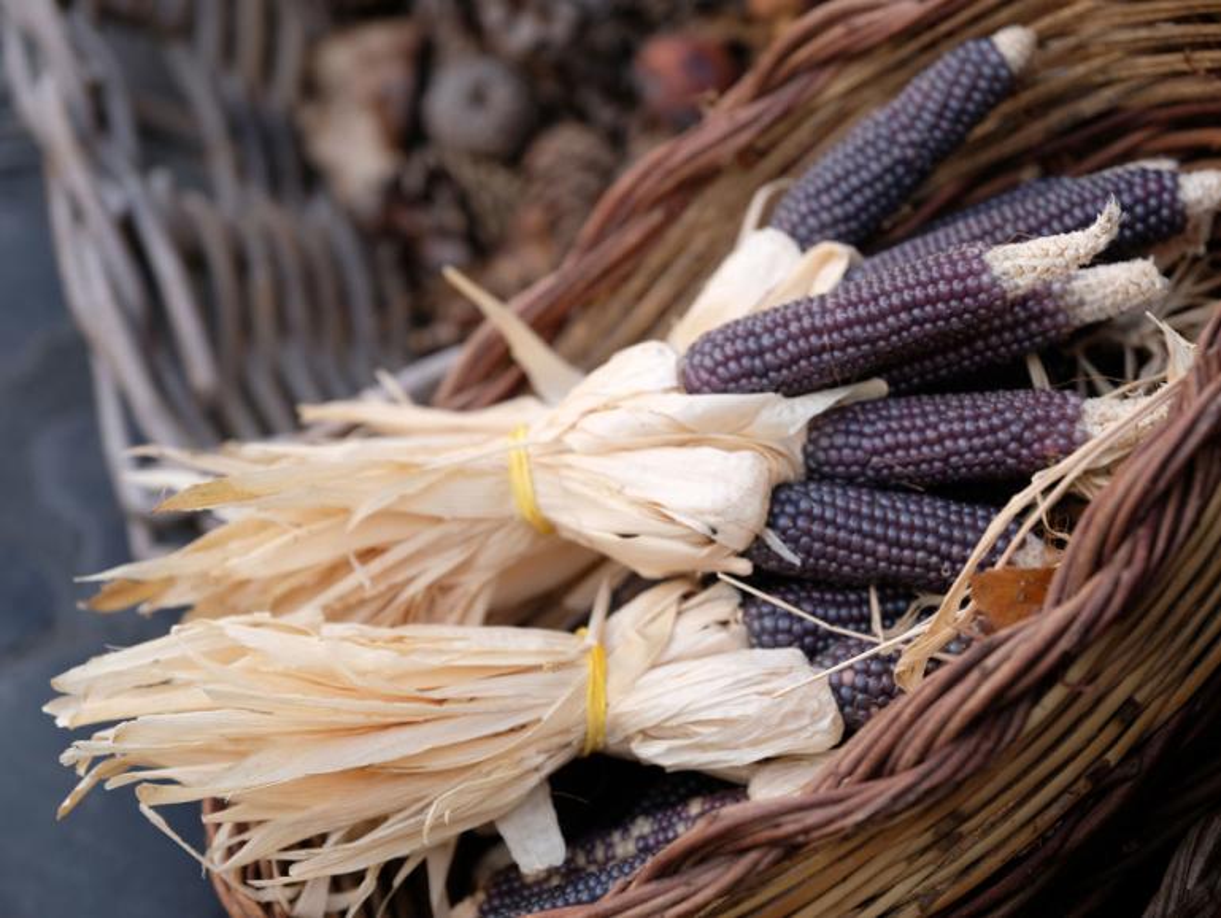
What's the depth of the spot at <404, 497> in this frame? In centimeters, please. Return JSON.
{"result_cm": 44.8}
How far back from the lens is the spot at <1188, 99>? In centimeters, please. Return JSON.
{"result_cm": 45.7}
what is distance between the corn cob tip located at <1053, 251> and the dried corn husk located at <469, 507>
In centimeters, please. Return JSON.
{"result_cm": 14.9}
